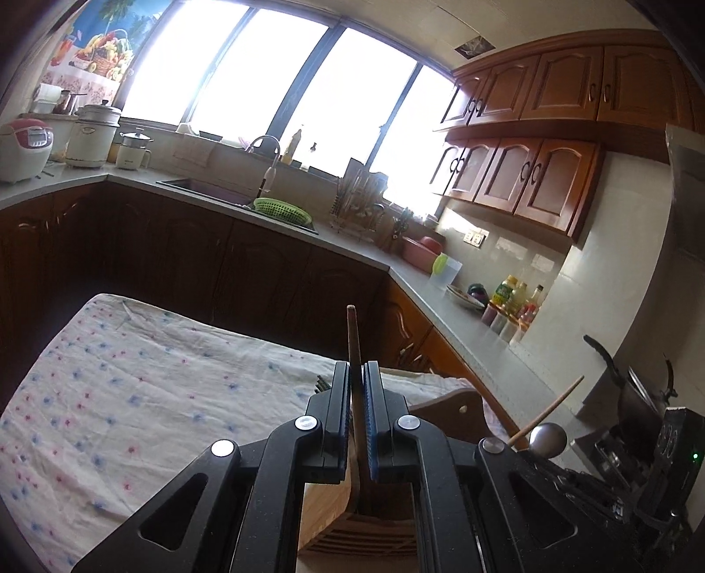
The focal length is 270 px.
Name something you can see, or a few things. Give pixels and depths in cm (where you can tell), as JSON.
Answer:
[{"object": "brown wooden stick", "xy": [353, 339]}, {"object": "spoon bowl", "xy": [547, 438]}, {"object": "table", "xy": [131, 396], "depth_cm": 22.0}]

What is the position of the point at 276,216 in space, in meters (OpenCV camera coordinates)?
(-0.378, -0.408, 1.231)

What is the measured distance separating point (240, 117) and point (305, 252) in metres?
1.232

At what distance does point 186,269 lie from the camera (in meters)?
1.090

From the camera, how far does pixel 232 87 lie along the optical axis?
1338mm

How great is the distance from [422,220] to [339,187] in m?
0.759

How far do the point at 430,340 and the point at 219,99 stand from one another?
2023 mm

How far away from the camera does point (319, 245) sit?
119.1 centimetres

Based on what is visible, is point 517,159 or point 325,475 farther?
point 517,159

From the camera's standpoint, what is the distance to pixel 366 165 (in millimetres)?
1800

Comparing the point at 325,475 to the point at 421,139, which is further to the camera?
the point at 421,139

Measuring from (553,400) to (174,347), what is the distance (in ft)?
3.215

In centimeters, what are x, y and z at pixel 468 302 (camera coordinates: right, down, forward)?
(54.9, 0.1, 125.6)

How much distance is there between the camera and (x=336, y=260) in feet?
4.046

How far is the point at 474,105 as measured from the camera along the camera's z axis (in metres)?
1.300

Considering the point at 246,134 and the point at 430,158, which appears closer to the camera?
the point at 246,134

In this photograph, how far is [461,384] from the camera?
0.607 metres

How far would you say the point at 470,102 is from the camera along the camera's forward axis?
1.343 m
